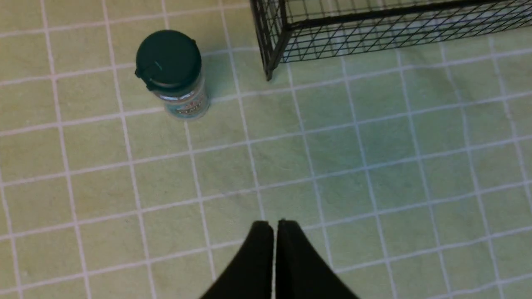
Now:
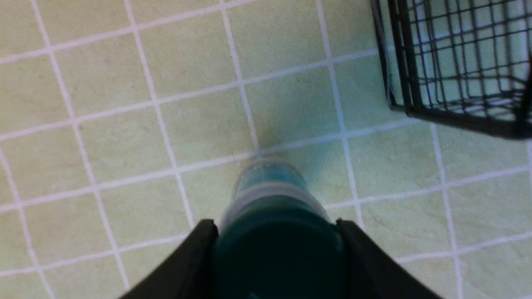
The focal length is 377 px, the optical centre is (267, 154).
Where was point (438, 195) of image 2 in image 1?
[300, 137]
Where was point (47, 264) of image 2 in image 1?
[9, 181]
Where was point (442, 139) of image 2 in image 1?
[301, 102]
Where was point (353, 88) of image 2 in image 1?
[246, 66]
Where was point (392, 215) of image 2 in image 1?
[271, 151]
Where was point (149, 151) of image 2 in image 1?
[104, 99]
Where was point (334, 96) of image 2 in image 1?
[234, 70]
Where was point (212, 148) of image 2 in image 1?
[150, 99]
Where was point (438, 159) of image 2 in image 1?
[299, 115]
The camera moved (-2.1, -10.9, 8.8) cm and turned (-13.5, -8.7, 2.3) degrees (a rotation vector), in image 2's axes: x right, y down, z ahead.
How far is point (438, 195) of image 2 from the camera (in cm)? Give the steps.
Match in image 1: (300, 137)
Lens distortion: small
Corrected for the turn = (300, 137) rotated by (13.5, 8.7, -2.3) degrees = (359, 41)
Parallax in y = 41 - 195 = -154 px
Pixels from centre = 41 - 154 = -113 px
Depth = (focal length × move down - pixels from centre × move ahead) / parallax = (377 × (-10.9) - (-113) × 8.8) / (-154) = (-4109.3 - (-994.4)) / (-154) = -3114.9 / (-154) = 20.2 cm
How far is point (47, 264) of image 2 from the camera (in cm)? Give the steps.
Match in image 1: (9, 181)
Lens distortion: small
Corrected for the turn = (9, 181) rotated by (13.5, 8.7, -2.3) degrees = (84, 101)
Parallax in y = 101 - 264 = -163 px
Pixels from centre = 101 - 154 = -53 px
Depth = (focal length × move down - pixels from centre × move ahead) / parallax = (377 × (-10.9) - (-53) × 8.8) / (-163) = (-4109.3 - (-466.4)) / (-163) = -3642.9 / (-163) = 22.3 cm
